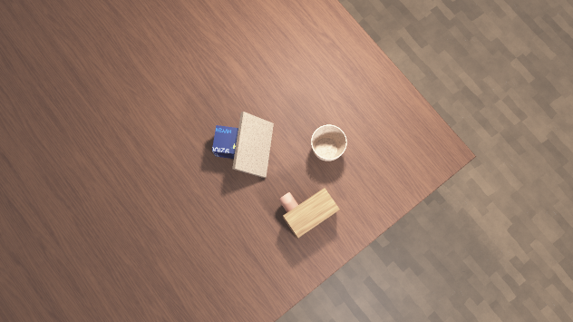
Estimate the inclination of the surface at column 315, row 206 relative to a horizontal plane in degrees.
0°.

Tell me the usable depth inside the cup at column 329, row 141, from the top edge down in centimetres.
6.2 centimetres.

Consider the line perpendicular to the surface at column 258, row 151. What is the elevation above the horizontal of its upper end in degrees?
48°.

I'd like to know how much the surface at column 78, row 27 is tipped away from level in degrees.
0°.

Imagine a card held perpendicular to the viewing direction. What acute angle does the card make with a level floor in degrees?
12°.

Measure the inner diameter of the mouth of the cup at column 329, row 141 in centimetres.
8.0 centimetres.

